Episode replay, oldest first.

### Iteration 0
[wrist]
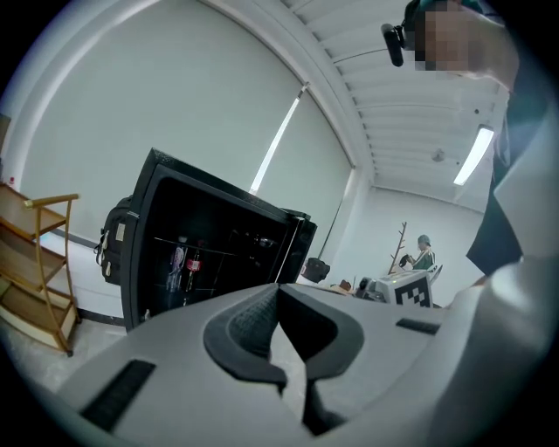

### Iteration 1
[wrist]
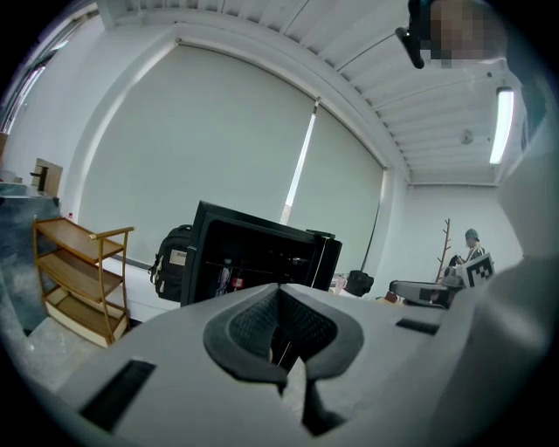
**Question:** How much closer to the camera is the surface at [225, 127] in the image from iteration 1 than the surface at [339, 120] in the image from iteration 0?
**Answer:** 24.5 inches

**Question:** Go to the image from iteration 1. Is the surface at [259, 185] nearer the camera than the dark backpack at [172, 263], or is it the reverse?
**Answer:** the dark backpack at [172, 263]

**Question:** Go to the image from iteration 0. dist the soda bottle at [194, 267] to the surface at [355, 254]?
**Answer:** 126.5 inches

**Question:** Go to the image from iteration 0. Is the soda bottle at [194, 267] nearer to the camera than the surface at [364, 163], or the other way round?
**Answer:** the soda bottle at [194, 267]

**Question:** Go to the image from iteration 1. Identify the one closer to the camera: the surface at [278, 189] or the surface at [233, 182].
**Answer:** the surface at [233, 182]

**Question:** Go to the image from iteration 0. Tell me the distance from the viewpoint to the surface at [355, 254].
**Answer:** 110.1 inches

